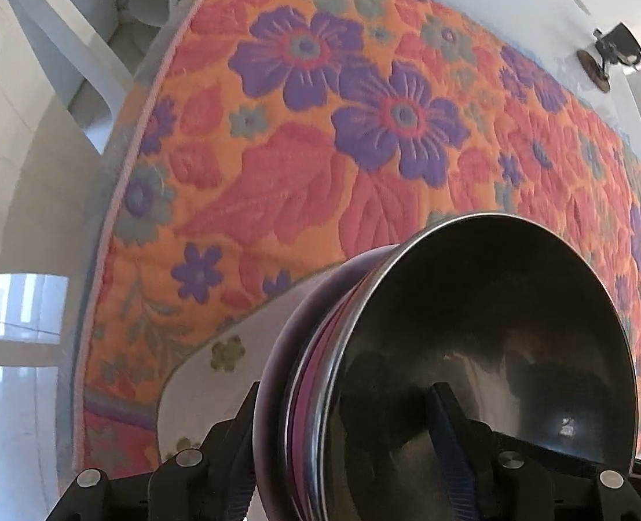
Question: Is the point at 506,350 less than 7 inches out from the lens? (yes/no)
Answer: Yes

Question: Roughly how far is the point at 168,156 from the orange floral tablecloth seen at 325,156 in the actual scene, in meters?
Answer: 0.090 meters

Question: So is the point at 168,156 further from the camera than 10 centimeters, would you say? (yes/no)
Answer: Yes

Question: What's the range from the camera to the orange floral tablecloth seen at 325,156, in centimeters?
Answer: 20.4 centimeters

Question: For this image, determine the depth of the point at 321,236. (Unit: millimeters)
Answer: 193 millimeters

